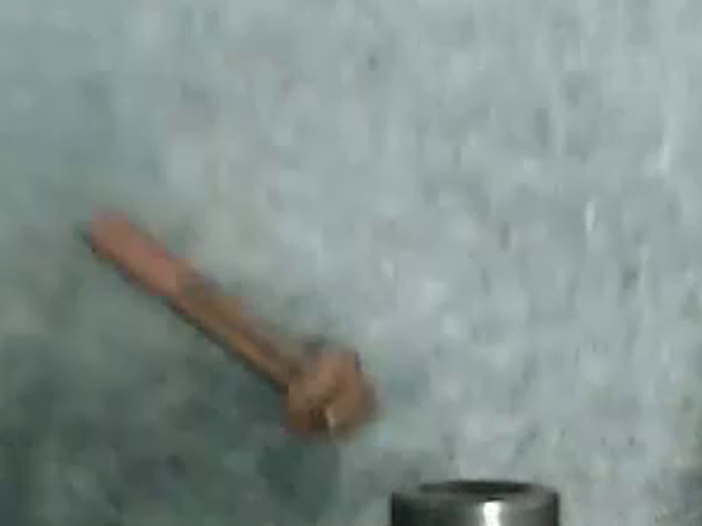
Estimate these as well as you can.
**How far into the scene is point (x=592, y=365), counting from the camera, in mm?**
Around 211 mm

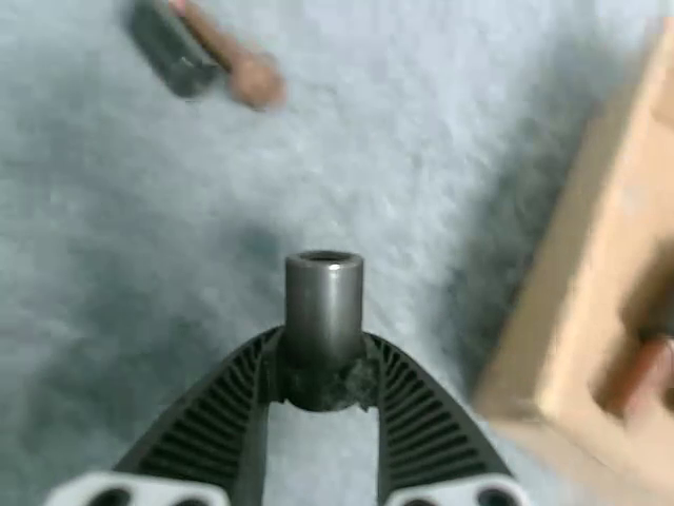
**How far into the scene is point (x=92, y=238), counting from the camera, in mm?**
Around 149 mm

